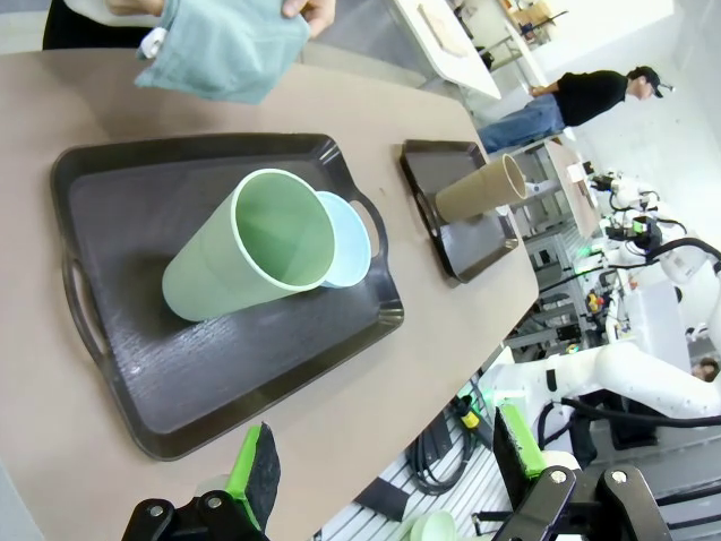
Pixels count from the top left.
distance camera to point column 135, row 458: 0.29 m
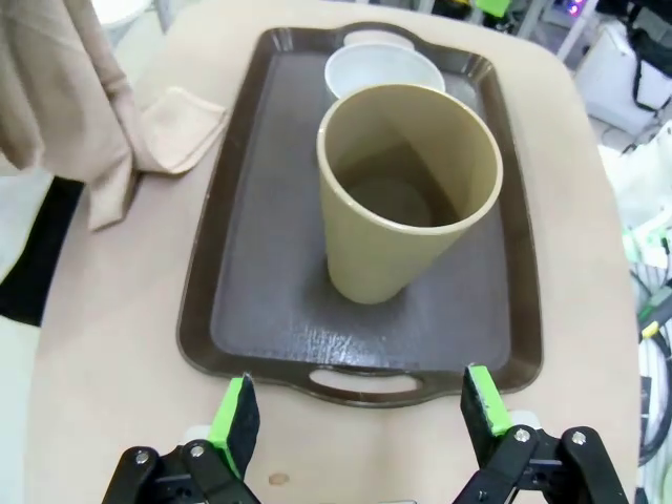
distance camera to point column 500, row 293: 0.32 m
